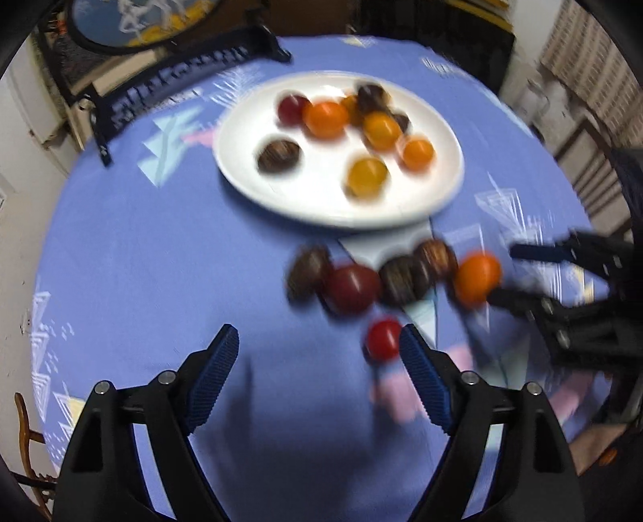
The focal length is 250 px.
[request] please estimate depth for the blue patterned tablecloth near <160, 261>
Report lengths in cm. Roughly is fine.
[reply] about 19 centimeters
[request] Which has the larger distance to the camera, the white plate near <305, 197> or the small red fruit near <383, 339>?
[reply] the white plate
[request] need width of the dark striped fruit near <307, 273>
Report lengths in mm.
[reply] about 24 millimeters
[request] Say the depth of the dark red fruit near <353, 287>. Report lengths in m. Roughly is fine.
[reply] about 0.15 meters
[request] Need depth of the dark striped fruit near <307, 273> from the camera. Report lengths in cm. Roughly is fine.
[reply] about 15 centimeters
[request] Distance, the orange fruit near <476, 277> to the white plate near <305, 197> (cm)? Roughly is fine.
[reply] about 15 centimeters
